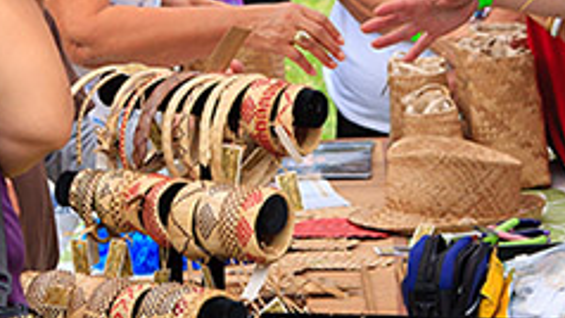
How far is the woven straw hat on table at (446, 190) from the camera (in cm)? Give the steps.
Endpoints: (351, 217), (542, 200)
Real span ≈ 37.2 cm
Apparent span = √((542 − 351)² + (217 − 200)²) = 192 px
Focal length ≈ 1690 px
Distance = focal length × real span / apparent span = 1690 × 37.2 / 192 = 327.4 cm
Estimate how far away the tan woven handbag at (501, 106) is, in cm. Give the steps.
Endpoints: (479, 24), (527, 188)
Real span ≈ 35.9 cm
Apparent span = √((527 − 479)² + (188 − 24)²) = 171 px
Distance = focal length × real span / apparent span = 1690 × 35.9 / 171 = 354.8 cm
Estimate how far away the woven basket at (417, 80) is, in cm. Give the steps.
Endpoints: (397, 56), (397, 139)
Real span ≈ 17.7 cm
Apparent span = 139 − 56 = 83 px
Distance = focal length × real span / apparent span = 1690 × 17.7 / 83 = 360.4 cm
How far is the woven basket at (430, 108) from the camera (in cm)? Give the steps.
Endpoints: (396, 126), (464, 126)
Real span ≈ 14.1 cm
Apparent span = 464 − 396 = 68 px
Distance = focal length × real span / apparent span = 1690 × 14.1 / 68 = 350.4 cm
